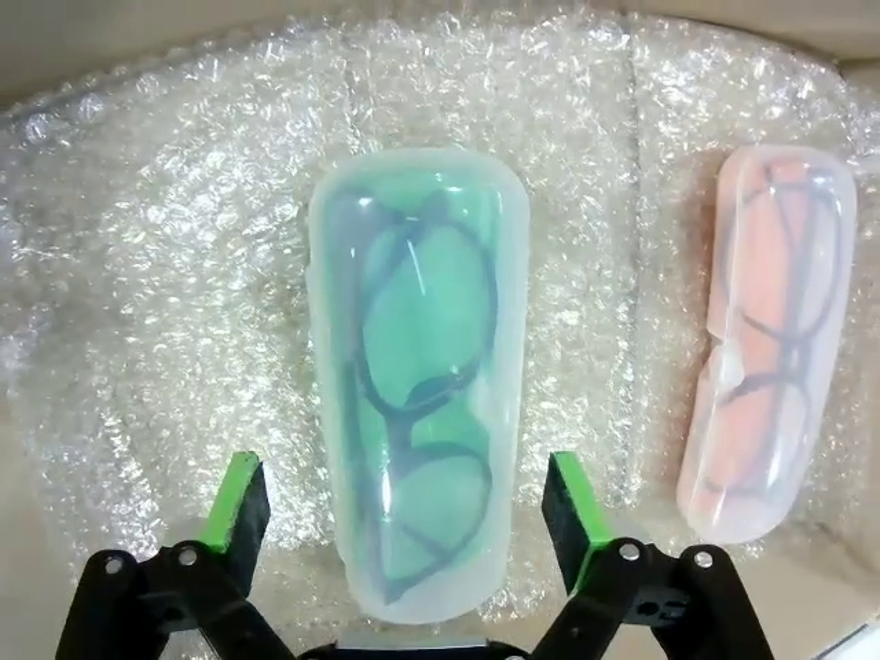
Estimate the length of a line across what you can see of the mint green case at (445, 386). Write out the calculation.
Physical size ≈ 6.5 cm
Opposite edges: (321, 386), (520, 386)
Size in the image = 520 - 321 = 199 px
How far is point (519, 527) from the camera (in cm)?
19.3
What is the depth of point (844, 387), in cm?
17.4
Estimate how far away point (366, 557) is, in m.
0.167
